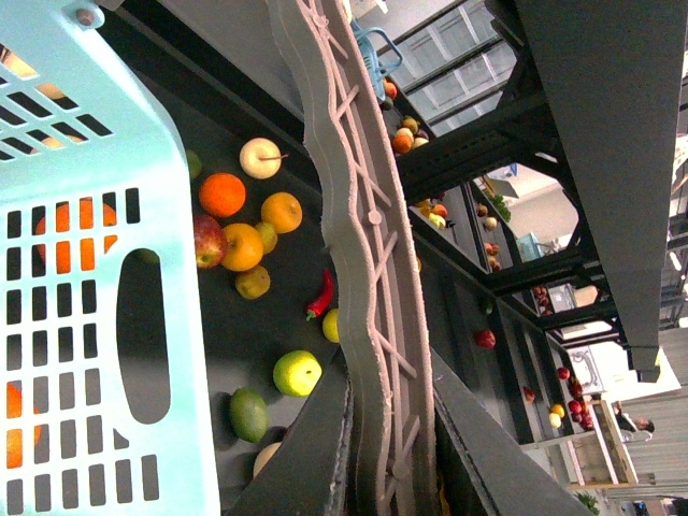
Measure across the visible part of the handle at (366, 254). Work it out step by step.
Physical size ≈ 1.6 cm
Opposite edges: (333, 260), (414, 246)
Size in the image = sqrt((414 - 333)^2 + (260 - 246)^2) = 82 px
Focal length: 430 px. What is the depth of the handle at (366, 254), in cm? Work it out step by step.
Depth = focal length * physical size / size in the image = 430 * 1.6 / 82 = 8.4 cm
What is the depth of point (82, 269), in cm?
27.1
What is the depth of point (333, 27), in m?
0.090
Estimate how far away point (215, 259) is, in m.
0.654
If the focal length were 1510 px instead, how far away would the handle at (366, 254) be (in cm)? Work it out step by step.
Depth = focal length * physical size / size in the image = 1510 * 1.6 / 82 = 29.5 cm
